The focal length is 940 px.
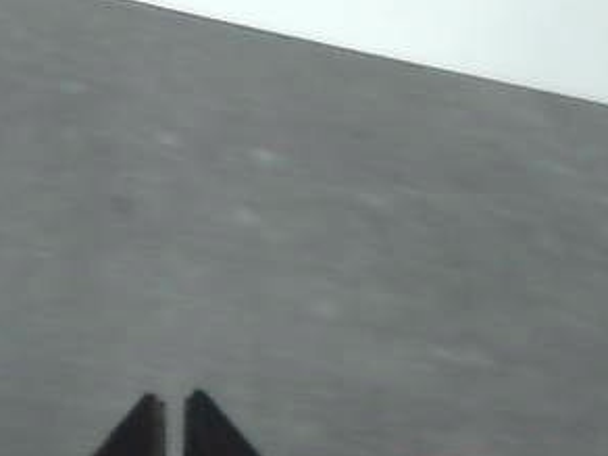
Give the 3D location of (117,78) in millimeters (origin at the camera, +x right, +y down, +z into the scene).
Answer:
(-129, -105, 644)

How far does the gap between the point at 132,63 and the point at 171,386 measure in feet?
1.006

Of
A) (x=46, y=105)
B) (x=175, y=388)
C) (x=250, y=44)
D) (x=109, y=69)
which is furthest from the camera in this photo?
(x=250, y=44)

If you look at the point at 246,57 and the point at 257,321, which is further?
the point at 246,57

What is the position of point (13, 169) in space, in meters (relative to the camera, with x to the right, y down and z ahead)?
(-0.165, -0.033, 0.524)

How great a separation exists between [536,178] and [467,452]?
304mm

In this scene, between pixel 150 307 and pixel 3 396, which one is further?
pixel 150 307

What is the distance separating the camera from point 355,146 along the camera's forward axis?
2.208 feet

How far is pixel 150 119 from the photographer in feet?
2.021

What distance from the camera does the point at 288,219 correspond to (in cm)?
57.5

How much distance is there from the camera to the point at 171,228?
53.1 centimetres

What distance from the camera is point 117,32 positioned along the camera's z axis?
2.291ft

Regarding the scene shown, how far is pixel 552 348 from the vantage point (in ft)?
1.842

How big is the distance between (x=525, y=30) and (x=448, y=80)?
0.073 m

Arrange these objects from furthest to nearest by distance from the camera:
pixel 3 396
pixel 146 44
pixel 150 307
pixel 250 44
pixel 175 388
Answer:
pixel 250 44 > pixel 146 44 > pixel 150 307 > pixel 175 388 > pixel 3 396

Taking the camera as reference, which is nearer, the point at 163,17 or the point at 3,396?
the point at 3,396

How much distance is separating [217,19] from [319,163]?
0.644ft

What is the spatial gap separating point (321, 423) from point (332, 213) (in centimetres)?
17.7

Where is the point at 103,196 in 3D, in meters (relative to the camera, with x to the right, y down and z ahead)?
(-0.115, -0.018, 0.532)

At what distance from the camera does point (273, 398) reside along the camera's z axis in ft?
1.488

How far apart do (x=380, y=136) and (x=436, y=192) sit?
6.8 centimetres

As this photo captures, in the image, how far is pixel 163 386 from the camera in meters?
0.434

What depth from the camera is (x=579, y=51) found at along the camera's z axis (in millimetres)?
833
